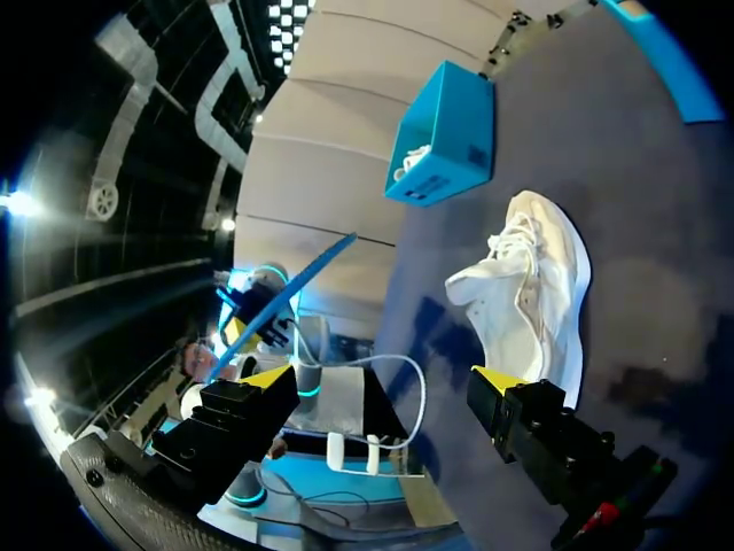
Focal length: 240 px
Q1. The spot at (369, 150) — depth?
(A) 829 millimeters (B) 1711 millimeters
A1. B

Q2. What distance is the spot at (463, 219) from the camera at?
(A) 513 millimeters (B) 822 millimeters
A2. A

Q3. Which is nearer in depth, the spot at (449, 269) or the spot at (437, 410)?
(A) the spot at (437, 410) (B) the spot at (449, 269)
A3. A

Q4. How far does the spot at (551, 255) lie from the point of view of this shot?
(A) 325 millimeters (B) 216 millimeters
A4. B

Q5. At what distance from the camera does the spot at (430, 397) appear?
(A) 1017 millimeters (B) 504 millimeters (C) 2054 millimeters (D) 4146 millimeters
A5. B

Q6. Say the depth of the spot at (438, 240).
(A) 622 millimeters (B) 1790 millimeters (C) 1055 millimeters (D) 3037 millimeters
A6. A

Q7. I want to know how far the spot at (437, 410) is from the spot at (430, 397).
(A) 21 millimeters (B) 44 millimeters
A7. B

